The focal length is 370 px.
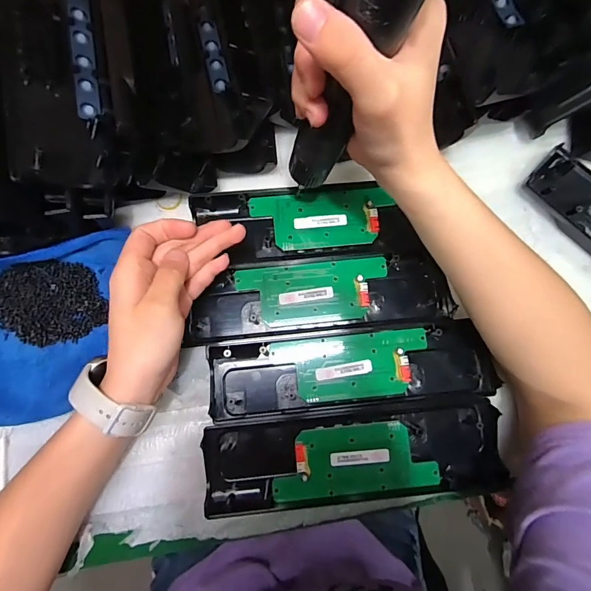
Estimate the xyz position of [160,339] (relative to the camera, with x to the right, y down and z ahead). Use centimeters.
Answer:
(-8.8, 2.9, 24.5)

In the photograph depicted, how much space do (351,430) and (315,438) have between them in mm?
31

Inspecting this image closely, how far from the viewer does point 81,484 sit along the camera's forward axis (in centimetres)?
25.8

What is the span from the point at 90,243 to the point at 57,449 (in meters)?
0.178

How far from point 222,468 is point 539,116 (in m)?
0.429

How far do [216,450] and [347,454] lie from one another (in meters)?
0.110

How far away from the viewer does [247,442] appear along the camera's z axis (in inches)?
12.61

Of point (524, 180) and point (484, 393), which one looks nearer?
point (484, 393)

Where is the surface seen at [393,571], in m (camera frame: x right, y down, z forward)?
(0.106, 0.299, 0.405)

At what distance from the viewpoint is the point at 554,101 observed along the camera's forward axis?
0.340 meters

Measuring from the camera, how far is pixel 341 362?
0.327m

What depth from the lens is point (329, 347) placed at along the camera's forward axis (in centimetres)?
33.1

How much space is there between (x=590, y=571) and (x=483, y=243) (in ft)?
0.622

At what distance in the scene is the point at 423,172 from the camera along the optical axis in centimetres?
21.8

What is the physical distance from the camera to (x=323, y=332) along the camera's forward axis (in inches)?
13.15

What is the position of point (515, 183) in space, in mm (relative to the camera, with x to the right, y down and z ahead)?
(216, -110, 367)

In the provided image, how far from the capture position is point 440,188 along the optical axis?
225 millimetres

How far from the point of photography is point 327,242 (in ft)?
1.145

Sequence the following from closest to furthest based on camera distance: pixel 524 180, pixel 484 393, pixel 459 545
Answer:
pixel 484 393 < pixel 524 180 < pixel 459 545

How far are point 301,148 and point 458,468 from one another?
0.945ft

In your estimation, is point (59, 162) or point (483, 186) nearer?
point (59, 162)

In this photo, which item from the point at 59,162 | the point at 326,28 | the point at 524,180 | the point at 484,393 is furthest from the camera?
the point at 524,180
